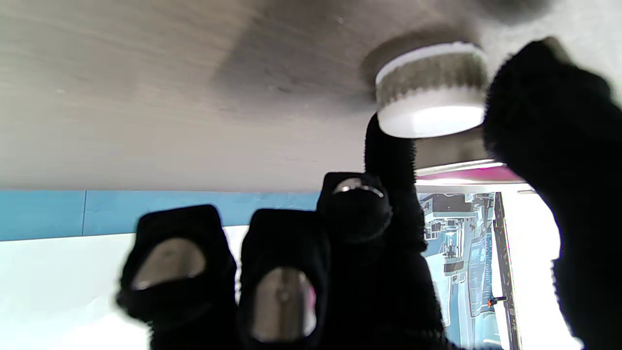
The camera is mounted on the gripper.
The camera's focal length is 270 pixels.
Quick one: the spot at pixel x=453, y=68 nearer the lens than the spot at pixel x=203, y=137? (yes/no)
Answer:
yes
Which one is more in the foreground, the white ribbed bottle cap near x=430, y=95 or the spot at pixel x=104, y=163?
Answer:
white ribbed bottle cap near x=430, y=95
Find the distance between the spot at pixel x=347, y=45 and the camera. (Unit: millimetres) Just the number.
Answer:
64
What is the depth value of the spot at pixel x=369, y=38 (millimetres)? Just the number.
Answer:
62
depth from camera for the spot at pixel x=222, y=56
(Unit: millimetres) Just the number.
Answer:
67
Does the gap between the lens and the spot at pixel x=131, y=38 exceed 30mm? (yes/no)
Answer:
yes
